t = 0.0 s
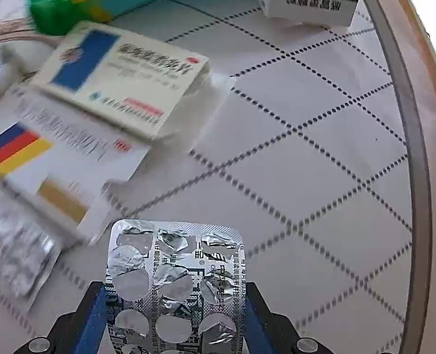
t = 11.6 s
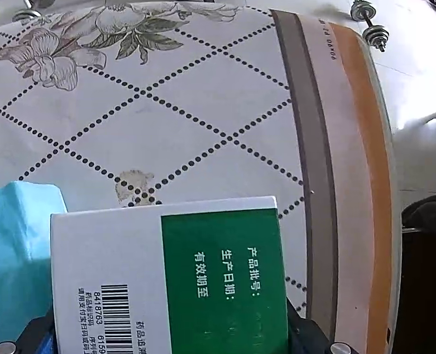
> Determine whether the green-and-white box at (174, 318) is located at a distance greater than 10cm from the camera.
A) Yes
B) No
B
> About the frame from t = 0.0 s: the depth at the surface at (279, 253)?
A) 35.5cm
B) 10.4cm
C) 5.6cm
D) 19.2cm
D
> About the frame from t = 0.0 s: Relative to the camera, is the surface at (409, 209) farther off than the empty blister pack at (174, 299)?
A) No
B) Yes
B
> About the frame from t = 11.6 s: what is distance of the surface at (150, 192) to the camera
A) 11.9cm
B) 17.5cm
B
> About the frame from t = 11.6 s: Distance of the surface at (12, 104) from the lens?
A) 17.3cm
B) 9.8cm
A
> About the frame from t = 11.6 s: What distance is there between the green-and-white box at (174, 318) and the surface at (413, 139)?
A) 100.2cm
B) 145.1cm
B
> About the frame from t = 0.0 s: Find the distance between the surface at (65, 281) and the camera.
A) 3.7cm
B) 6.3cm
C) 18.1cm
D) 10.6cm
C
